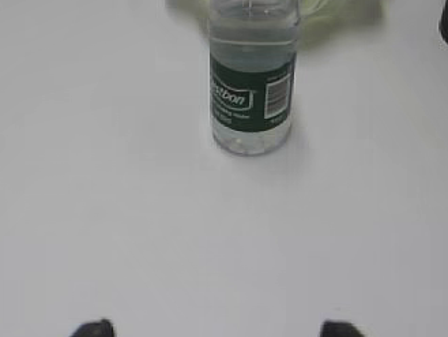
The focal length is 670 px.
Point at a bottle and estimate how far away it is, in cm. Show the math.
Location: (255, 3)
Opposite edges: (209, 23), (297, 23)
Span in the image = 297 − 209 = 88 px
True span ≈ 5.4 cm
Depth = focal length × true span ÷ span in the image = 670 × 5.4 ÷ 88 = 41.1 cm
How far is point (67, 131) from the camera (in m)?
0.502
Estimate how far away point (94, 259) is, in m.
0.424
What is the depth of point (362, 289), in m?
0.406
